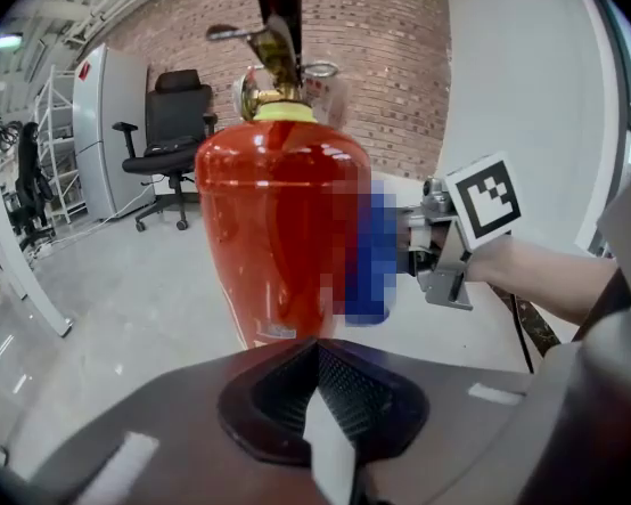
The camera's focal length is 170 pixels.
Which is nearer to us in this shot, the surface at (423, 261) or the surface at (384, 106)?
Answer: the surface at (423, 261)
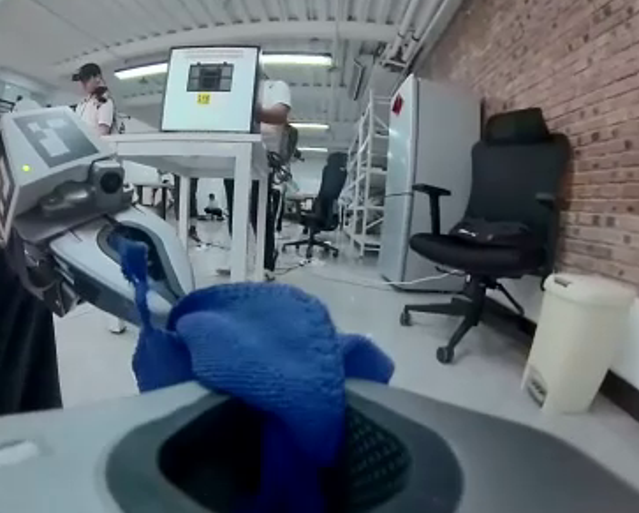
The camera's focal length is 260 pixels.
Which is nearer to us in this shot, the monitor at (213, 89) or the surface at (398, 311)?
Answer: the monitor at (213, 89)
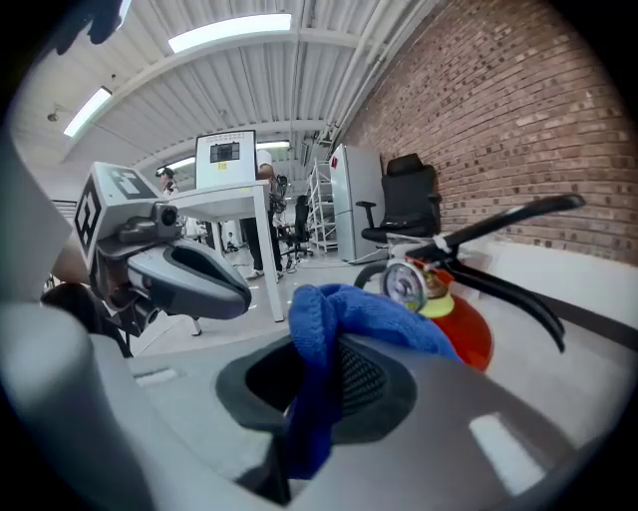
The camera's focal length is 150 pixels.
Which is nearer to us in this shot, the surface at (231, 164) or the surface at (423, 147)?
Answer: the surface at (231, 164)
